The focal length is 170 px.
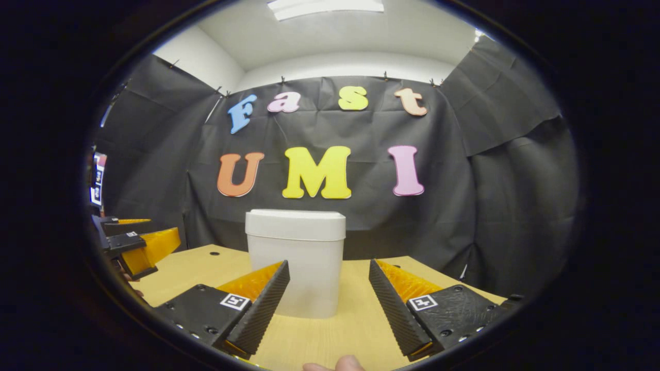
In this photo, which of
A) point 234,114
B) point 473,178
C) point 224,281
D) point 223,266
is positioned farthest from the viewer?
point 234,114

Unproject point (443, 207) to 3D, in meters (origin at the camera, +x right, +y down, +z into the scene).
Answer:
(0.582, 0.094, 0.721)

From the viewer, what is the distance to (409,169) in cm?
75.7

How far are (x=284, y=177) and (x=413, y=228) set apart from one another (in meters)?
0.727

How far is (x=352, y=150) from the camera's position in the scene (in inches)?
32.62

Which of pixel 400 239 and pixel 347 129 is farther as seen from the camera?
pixel 347 129

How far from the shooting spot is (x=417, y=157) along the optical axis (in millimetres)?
757

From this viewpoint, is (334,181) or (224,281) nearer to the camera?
(224,281)

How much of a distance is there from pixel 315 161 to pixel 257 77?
1.289 m

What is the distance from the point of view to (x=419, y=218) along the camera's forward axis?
742 millimetres

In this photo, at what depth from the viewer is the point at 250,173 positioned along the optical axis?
2.754ft

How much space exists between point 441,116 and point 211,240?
1.667m

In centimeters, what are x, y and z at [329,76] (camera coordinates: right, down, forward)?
(-2.4, -99.7, 94.8)

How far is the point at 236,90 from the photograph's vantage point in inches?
40.95

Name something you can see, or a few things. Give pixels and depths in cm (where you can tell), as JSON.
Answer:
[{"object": "table", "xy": [356, 330]}, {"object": "bin", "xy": [295, 268], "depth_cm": 27.4}, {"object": "wall", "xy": [495, 206]}]

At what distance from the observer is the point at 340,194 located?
0.801 m

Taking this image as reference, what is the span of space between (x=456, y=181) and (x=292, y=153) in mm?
913

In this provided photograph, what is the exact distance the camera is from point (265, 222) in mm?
275
